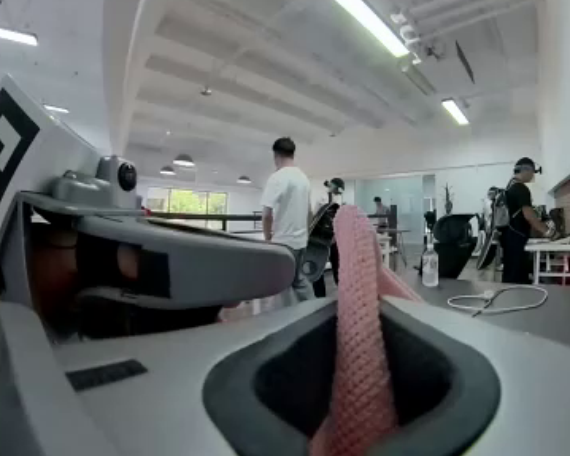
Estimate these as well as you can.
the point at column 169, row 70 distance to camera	3.50 meters.
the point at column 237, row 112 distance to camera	5.16 meters.
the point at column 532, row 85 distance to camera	2.00 meters.
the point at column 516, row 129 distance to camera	3.21 meters.
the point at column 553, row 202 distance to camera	2.65 meters.
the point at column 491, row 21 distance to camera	1.31 meters.
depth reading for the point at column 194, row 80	3.72 meters.
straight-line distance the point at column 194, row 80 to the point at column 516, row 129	6.58 meters.
